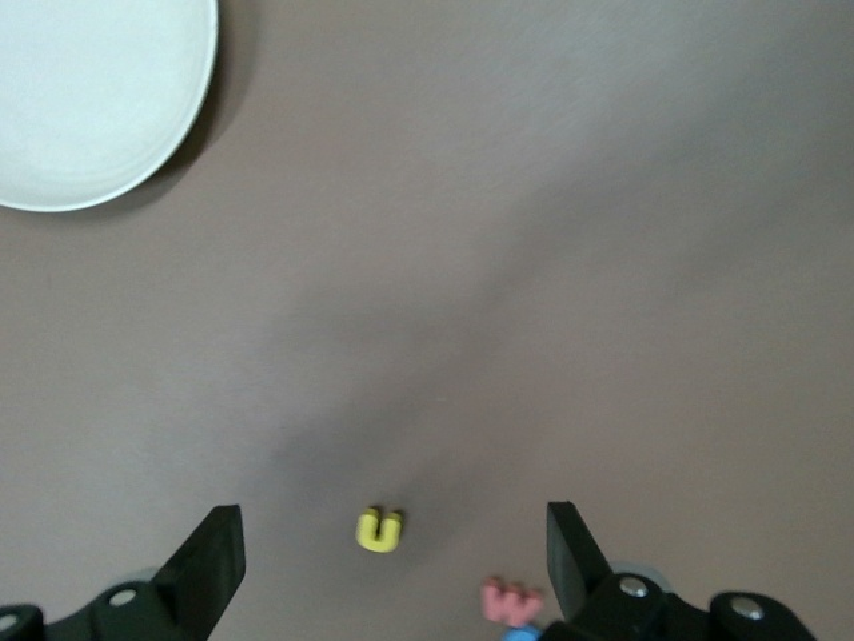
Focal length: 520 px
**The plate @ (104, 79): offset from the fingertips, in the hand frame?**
0.163 m to the left, 0.176 m up, 0.134 m forward

